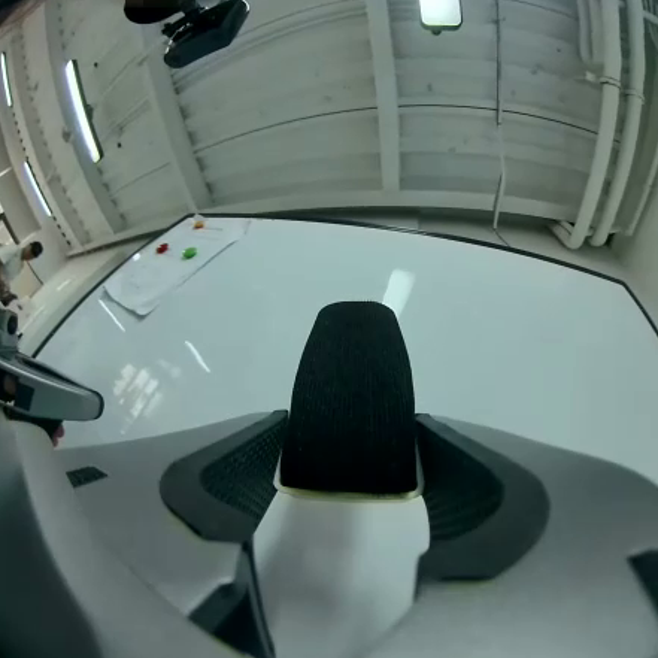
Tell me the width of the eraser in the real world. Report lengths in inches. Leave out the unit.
2.2

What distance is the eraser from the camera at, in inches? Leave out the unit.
3.8

